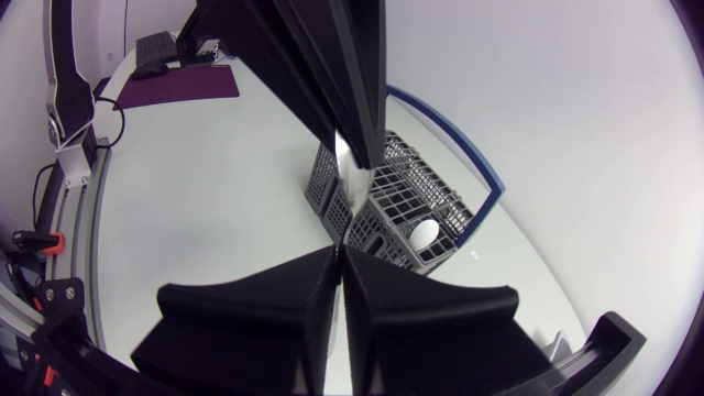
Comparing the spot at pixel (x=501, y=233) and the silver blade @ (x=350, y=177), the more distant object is the spot at pixel (x=501, y=233).
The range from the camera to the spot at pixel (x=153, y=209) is 0.29 m.
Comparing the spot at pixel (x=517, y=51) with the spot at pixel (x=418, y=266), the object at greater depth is the spot at pixel (x=517, y=51).
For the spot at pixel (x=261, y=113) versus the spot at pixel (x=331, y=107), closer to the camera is the spot at pixel (x=331, y=107).
